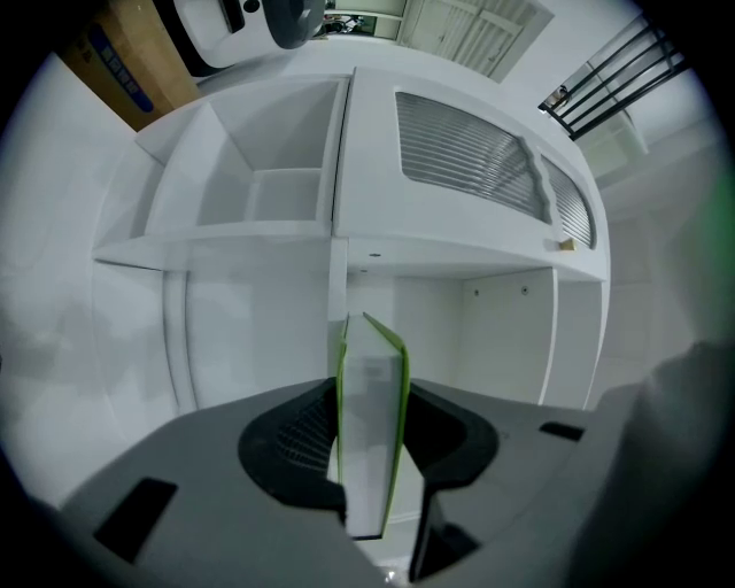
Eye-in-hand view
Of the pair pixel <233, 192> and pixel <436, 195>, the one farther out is pixel <233, 192>.
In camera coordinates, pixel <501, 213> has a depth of 16 cm.
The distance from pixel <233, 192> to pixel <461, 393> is 49 cm.
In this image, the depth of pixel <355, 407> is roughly 7 cm.
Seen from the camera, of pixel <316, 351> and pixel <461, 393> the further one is pixel <316, 351>.
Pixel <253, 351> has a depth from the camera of 37 cm.
